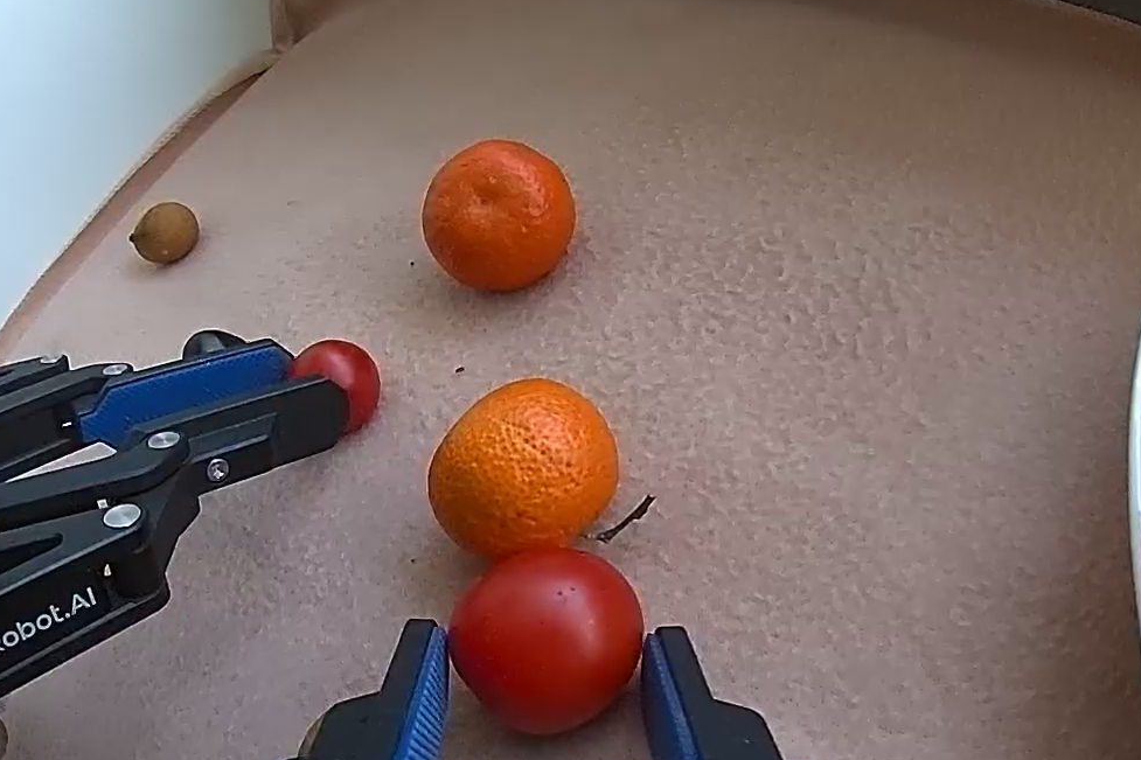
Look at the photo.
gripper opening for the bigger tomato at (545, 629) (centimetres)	3.2
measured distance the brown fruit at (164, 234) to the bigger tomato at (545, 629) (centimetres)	24.9
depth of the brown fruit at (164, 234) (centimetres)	26.2
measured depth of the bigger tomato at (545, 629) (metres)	0.112
